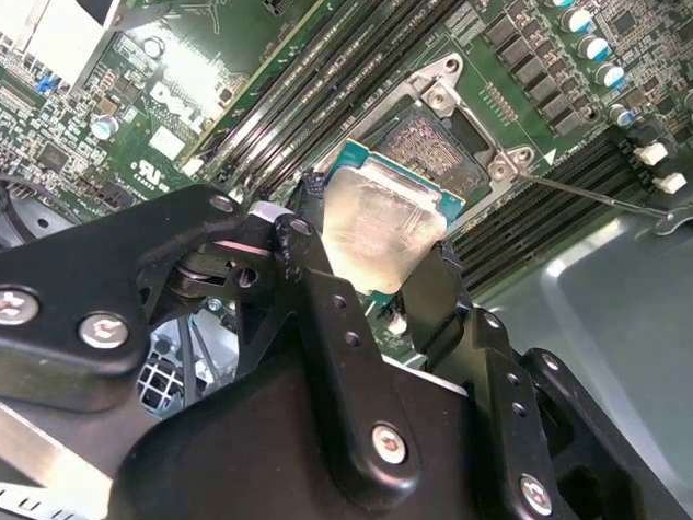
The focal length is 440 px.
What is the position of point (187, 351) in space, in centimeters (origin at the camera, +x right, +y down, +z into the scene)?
(-8.4, 4.8, 22.8)

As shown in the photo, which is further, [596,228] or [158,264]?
[596,228]

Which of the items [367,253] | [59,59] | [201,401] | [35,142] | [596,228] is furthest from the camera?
[596,228]

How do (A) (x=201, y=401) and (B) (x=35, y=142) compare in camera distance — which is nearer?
(A) (x=201, y=401)

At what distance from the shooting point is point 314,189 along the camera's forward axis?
0.444ft

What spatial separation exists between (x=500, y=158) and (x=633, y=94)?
0.196ft

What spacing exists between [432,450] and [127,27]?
14.1 centimetres

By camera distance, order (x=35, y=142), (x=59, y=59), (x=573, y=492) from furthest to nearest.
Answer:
(x=35, y=142) > (x=59, y=59) > (x=573, y=492)

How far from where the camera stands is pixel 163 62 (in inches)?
7.15

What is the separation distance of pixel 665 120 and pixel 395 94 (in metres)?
0.122

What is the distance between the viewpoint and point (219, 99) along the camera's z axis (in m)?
0.191

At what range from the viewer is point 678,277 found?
18.7cm

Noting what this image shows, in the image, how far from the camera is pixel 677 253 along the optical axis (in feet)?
0.637

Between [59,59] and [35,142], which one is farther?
[35,142]

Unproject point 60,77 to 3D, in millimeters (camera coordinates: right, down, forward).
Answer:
(-121, -77, 180)

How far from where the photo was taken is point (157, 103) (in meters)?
0.192

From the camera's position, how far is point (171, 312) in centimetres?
9.5

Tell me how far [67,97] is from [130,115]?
2.8 centimetres

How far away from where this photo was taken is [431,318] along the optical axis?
0.132 metres

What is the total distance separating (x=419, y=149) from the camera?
7.87 inches

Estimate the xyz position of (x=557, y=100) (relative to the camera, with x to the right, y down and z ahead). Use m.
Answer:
(0.089, -0.068, 0.183)

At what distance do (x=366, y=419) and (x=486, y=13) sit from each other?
16.9 centimetres

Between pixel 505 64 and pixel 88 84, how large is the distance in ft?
0.587
